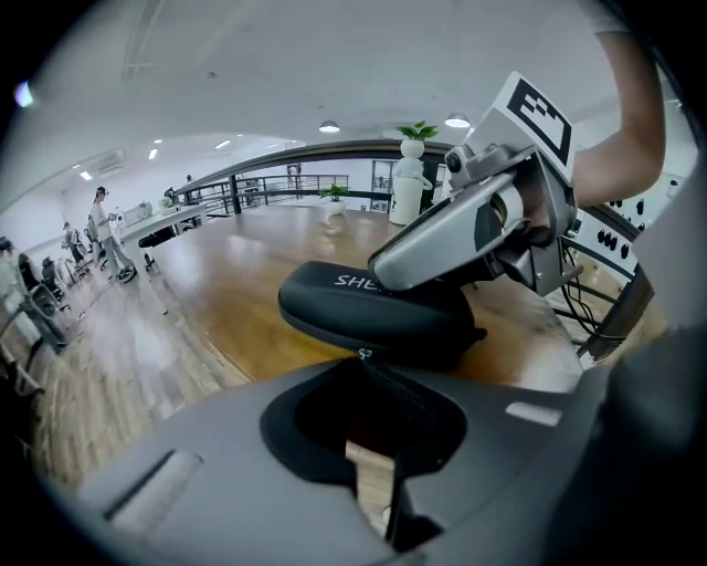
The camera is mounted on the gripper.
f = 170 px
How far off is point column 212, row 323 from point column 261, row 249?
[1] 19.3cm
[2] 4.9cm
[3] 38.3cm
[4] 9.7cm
[1] 19.3cm
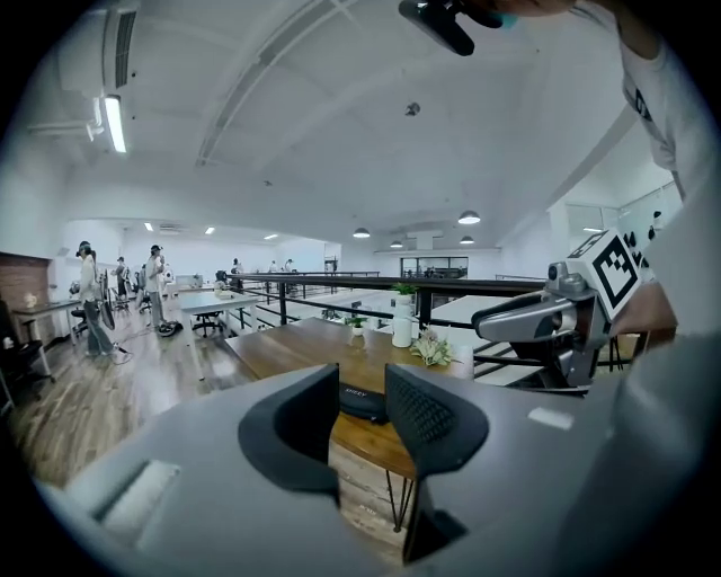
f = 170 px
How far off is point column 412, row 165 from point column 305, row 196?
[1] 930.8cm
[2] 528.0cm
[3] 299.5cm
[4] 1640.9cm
[3] 299.5cm
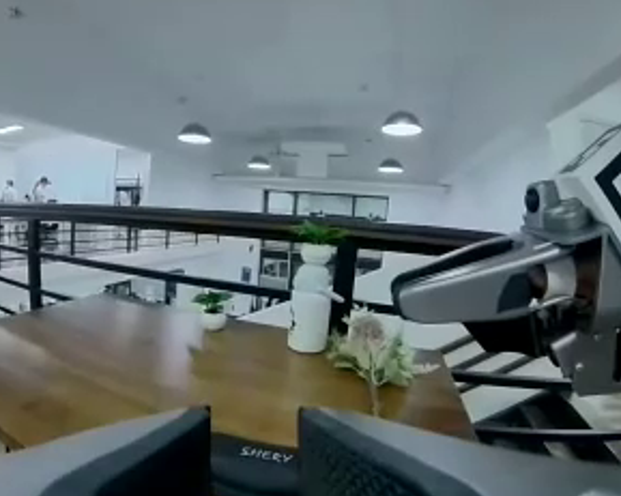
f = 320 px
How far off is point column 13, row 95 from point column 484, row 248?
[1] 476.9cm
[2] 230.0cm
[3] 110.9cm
[1] 476.9cm
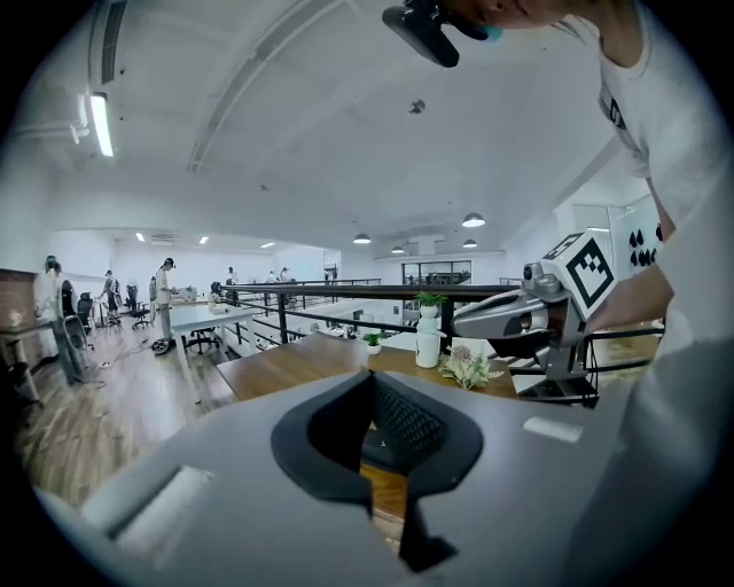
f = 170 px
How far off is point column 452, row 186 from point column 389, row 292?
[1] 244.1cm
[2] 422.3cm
[2] 422.3cm
